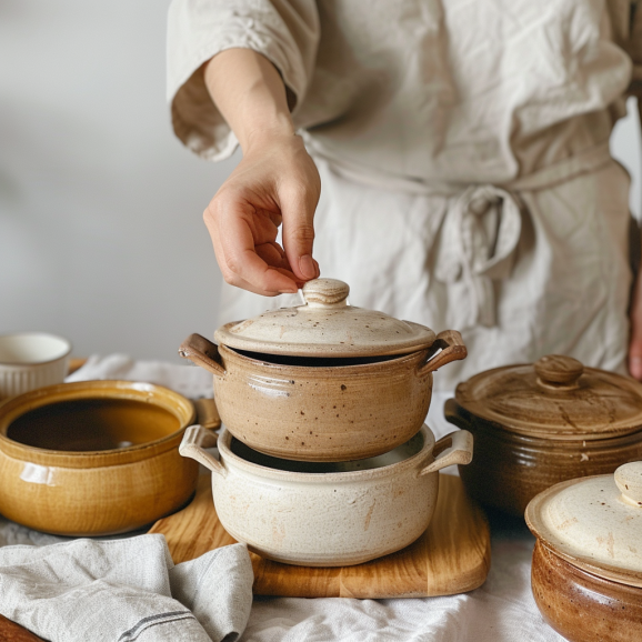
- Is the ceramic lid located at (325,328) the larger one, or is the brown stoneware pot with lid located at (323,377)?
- The brown stoneware pot with lid.
